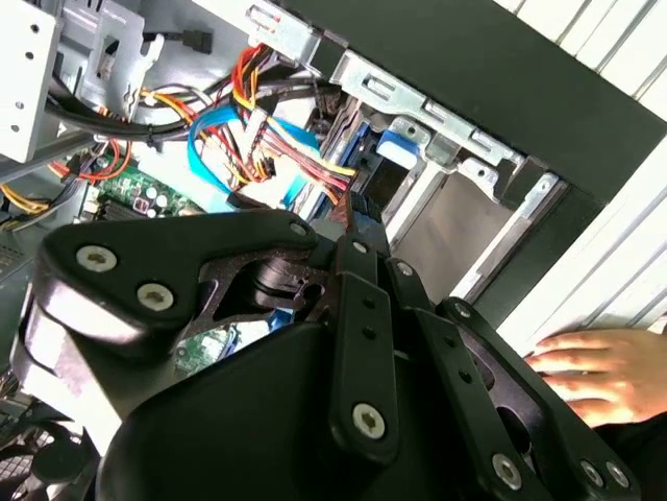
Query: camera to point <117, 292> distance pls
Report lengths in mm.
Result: 67 mm
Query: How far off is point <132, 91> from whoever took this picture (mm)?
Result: 255 mm
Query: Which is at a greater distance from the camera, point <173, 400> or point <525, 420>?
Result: point <525, 420>
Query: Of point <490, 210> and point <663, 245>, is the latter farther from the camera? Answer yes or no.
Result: yes
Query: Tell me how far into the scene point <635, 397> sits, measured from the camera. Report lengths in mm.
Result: 380 mm
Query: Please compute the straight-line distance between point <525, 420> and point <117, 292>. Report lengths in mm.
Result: 93 mm
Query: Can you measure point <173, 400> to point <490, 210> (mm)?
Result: 205 mm
